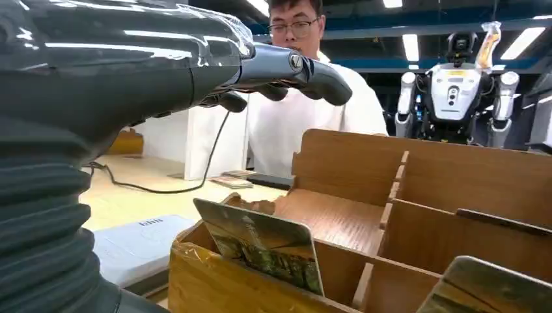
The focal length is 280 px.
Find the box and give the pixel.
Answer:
(352, 177)

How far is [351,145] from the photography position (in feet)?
0.792

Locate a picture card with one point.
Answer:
(263, 244)
